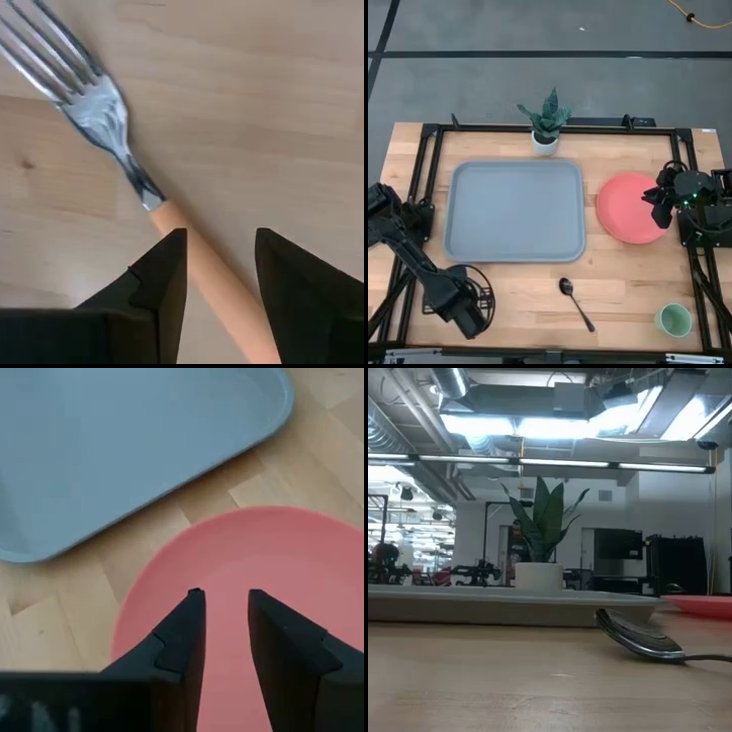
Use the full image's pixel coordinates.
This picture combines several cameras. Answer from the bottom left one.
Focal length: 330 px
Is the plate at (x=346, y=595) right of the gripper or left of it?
The plate at (x=346, y=595)? right.
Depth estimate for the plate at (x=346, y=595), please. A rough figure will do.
I'd estimate 27 cm.
